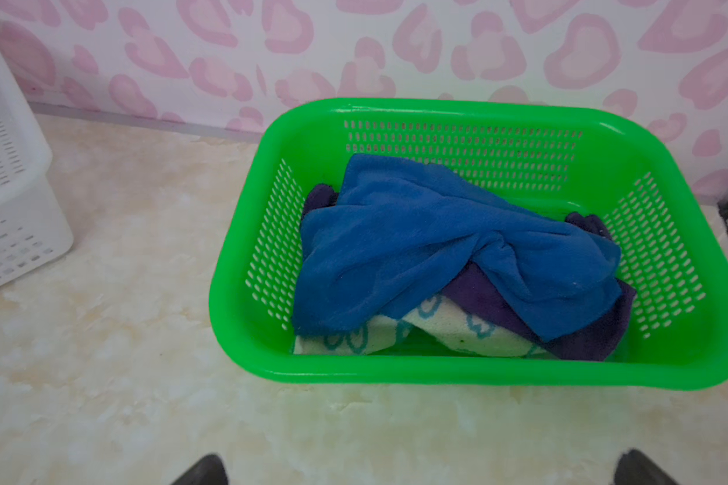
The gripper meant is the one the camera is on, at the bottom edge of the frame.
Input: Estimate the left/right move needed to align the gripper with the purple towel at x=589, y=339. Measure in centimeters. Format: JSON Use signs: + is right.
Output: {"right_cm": 14.4}
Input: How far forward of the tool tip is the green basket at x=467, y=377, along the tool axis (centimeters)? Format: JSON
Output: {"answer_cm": 12.2}
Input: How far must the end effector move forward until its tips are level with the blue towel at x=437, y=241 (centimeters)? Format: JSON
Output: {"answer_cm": 21.8}
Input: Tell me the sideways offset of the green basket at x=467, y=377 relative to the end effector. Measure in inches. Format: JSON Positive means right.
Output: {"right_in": 1.3}
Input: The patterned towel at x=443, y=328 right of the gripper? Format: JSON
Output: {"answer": true}
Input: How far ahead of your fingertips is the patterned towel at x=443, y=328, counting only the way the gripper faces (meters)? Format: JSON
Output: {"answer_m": 0.188}
